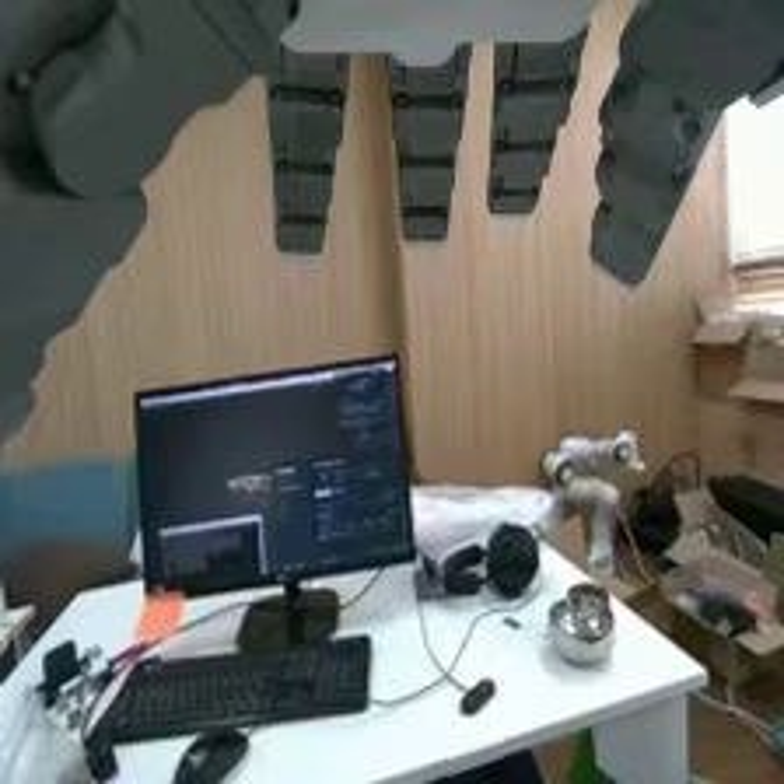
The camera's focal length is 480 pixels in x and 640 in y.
- the metal bowl–the monitor distance: 61.1 centimeters
- camera proximity the monitor vs the metal bowl: The metal bowl
- the monitor estimated length: 52.6 centimeters
